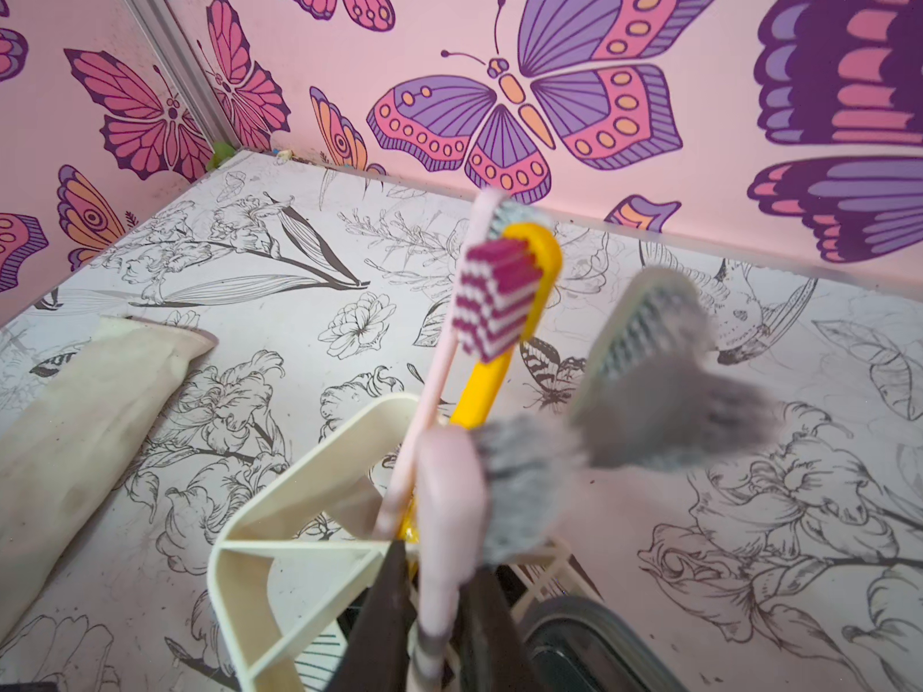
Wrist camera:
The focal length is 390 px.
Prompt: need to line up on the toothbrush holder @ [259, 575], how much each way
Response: left: 5.3 centimetres and down: 2.5 centimetres

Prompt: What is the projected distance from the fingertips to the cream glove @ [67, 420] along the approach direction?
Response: 17.3 centimetres

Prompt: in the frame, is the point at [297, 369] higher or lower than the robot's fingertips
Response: higher

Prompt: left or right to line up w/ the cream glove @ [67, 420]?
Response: left

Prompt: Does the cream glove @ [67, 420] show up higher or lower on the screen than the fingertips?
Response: higher

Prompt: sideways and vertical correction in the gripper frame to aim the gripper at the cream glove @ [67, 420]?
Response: left: 27.8 centimetres and down: 9.5 centimetres

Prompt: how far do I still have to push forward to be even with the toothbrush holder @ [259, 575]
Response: 1.3 centimetres

